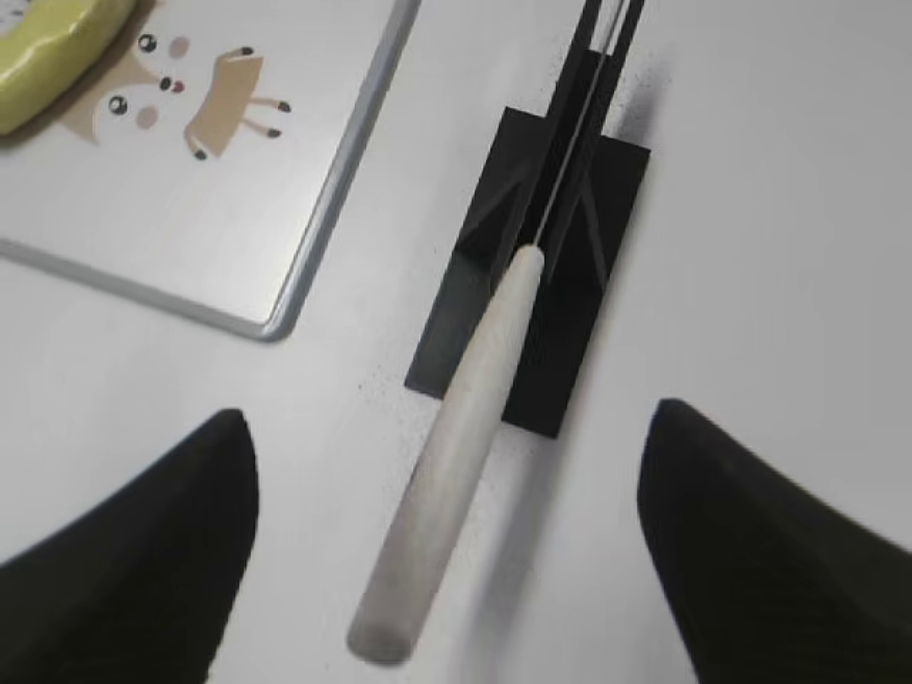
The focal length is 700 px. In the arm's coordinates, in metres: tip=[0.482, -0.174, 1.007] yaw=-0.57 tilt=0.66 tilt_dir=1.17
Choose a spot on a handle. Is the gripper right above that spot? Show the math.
Handle: pixel (456, 472)
Where the gripper would land: (483, 467)
Error right in the image: about -0.007 m
Error up in the image: about -0.001 m
Image right, in the arm's axes = (cos(yaw), sin(yaw)) = (cos(-0.57), sin(-0.57)) = (0.842, -0.540)
Image up, in the arm's axes = (-sin(yaw), cos(yaw)) = (0.540, 0.842)
Move = error right * image right + error up * image up = -0.007 * (0.842, -0.540) + (-0.001) * (0.540, 0.842) = (-0.006, 0.003) m
Target = tip + move = (0.482, -0.174) + (-0.006, 0.003) = (0.476, -0.171) m
Distance to move = sqrt((-0.006)^2 + 0.003^2) = 0.007 m
Lined up (within 0.02 m)? 0.007 < 0.02, so yes
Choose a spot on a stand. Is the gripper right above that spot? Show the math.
Stand: pixel (570, 214)
Where the gripper would land: (483, 467)
Error right in the image: about 0.029 m
Error up in the image: about 0.079 m
Image right, in the arm's axes = (cos(yaw), sin(yaw)) = (cos(-0.57), sin(-0.57)) = (0.842, -0.540)
Image up, in the arm's axes = (-sin(yaw), cos(yaw)) = (0.540, 0.842)
Move = error right * image right + error up * image up = 0.029 * (0.842, -0.540) + 0.079 * (0.540, 0.842) = (0.067, 0.051) m
Target = tip + move = (0.482, -0.174) + (0.067, 0.051) = (0.549, -0.123) m
Distance to move = sqrt(0.067^2 + 0.051^2) = 0.084 m
Lined up (within 0.02 m)? 0.084 >= 0.02, so no
